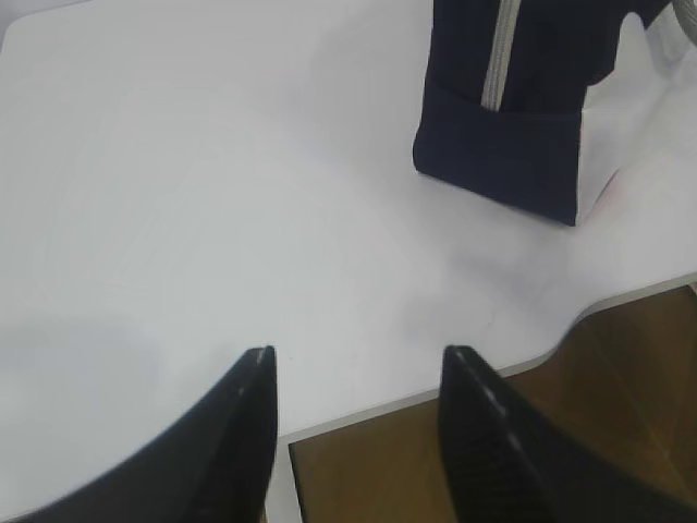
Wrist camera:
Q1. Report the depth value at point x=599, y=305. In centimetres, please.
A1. 34.7

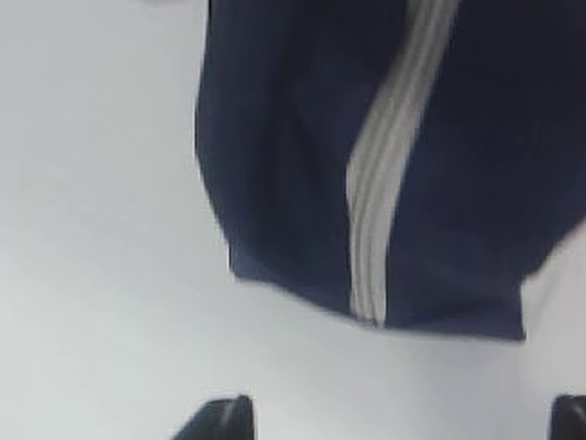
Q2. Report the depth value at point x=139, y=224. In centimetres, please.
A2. 41.7

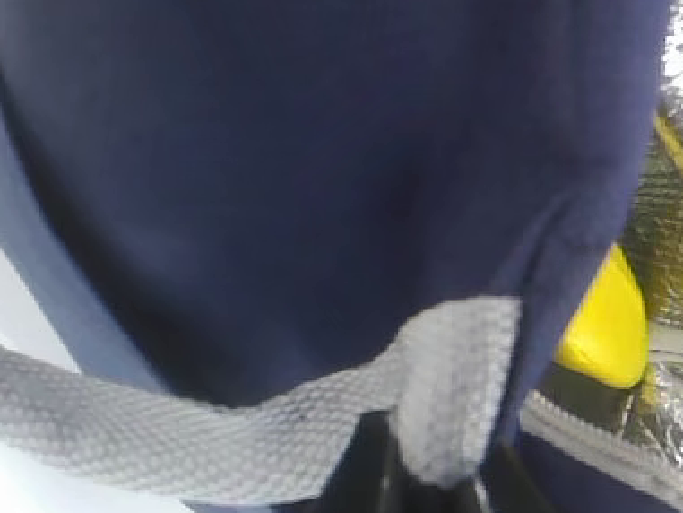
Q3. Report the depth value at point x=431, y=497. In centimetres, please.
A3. 9.9

